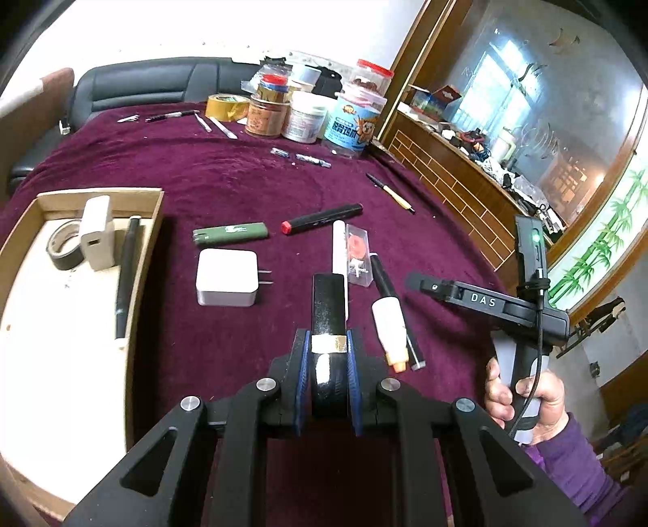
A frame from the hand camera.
Operator: So how far away from us is point column 271, row 388 in this picture?
[A] 6 inches
[B] 3 inches
Robot: [B] 3 inches
Operator: So how far away from us is point column 290, row 413 in this picture?
[A] 5 inches
[B] 3 inches
Robot: [B] 3 inches
Operator: So how far away from us is point column 446, row 379 in this picture?
[A] 2 inches
[B] 9 inches
[C] 5 inches
Robot: [B] 9 inches
Operator: So how far away from us is point column 203, row 209 in this picture?
[A] 10 inches
[B] 15 inches
Robot: [A] 10 inches
Operator: So how far away from us is point column 331, row 399 in this picture?
[A] 7 inches
[B] 13 inches
[C] 4 inches
[D] 2 inches
Robot: [C] 4 inches
Operator: So how far away from us is point column 116, row 288 in this picture?
[A] 4 inches
[B] 10 inches
[C] 6 inches
Robot: [C] 6 inches
Operator: In this photo, does point column 226, row 295 lie less than 9 inches from the point the shot was taken from?
[A] No
[B] Yes
Robot: [B] Yes
Operator: How far from point column 271, row 388 is point column 226, row 295?
[A] 11 inches
[B] 7 inches
[C] 5 inches
[D] 3 inches
Robot: [C] 5 inches
